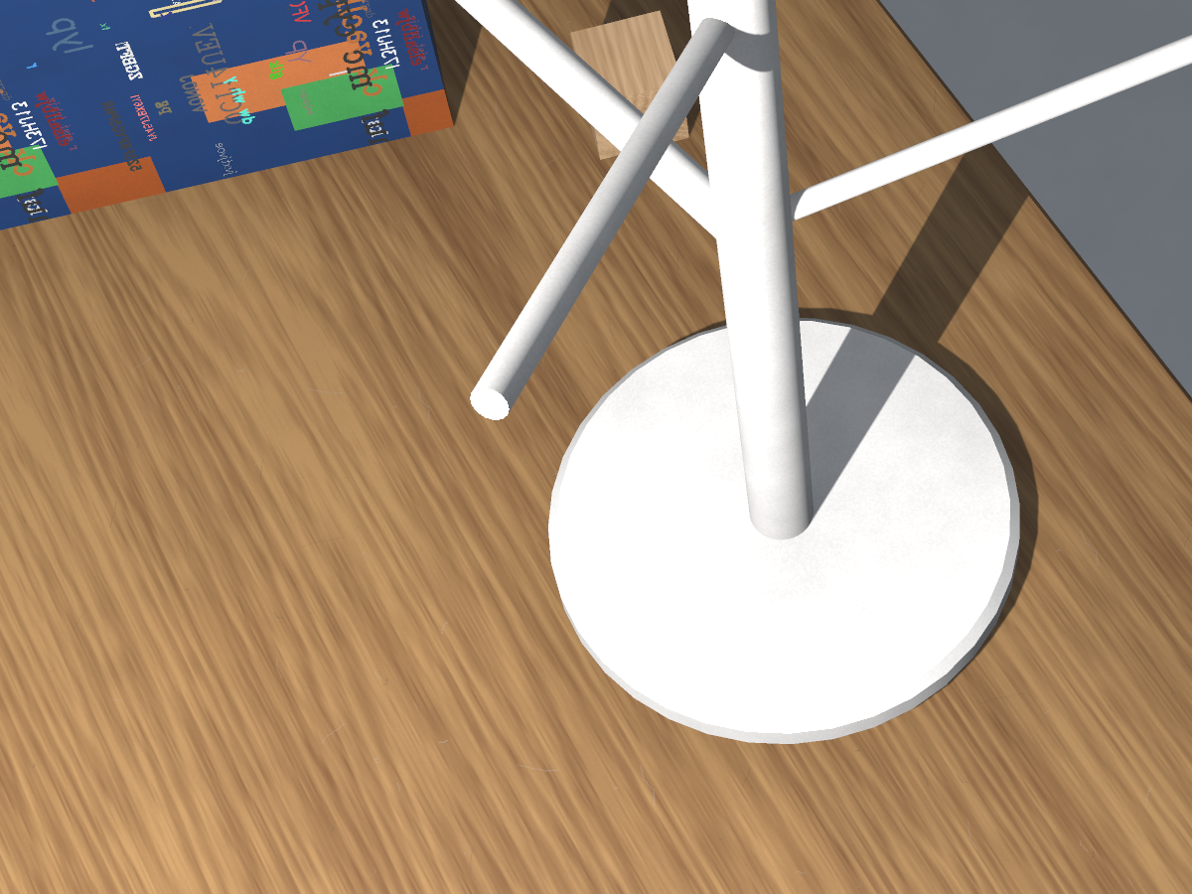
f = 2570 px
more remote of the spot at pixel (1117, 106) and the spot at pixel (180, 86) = the spot at pixel (1117, 106)
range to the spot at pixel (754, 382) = 0.71m
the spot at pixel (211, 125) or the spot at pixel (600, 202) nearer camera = the spot at pixel (600, 202)
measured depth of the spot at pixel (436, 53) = 0.89m
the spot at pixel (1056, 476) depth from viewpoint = 0.81m
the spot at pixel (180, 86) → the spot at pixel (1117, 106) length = 1.20m
